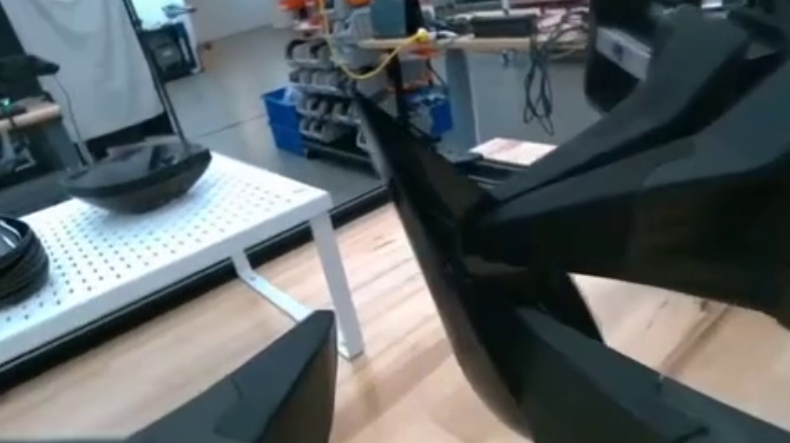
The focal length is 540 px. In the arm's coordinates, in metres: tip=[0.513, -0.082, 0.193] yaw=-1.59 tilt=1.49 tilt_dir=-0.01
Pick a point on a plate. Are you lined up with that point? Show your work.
Plate: pixel (424, 239)
Spot straight below the gripper: below the image
Error right in the image ≈ 0.001 m
Error up in the image ≈ 0.012 m
Image right, in the arm's axes = (cos(yaw), sin(yaw)) = (cos(-1.59), sin(-1.59)) = (-0.019, -1.000)
Image up, in the arm's axes = (-sin(yaw), cos(yaw)) = (1.000, -0.019)
Move = error right × image right + error up × image up = 0.001 × (-0.019, -1.000) + 0.012 × (1.000, -0.019) = (0.012, -0.001) m
Goal = tip + move = (0.513, -0.082) + (0.012, -0.001) = (0.525, -0.083) m
Distance to move = √(0.012² + (-0.001)²) = 0.012 m
Lined up (within 0.02 m)? 0.012 < 0.02, so yes
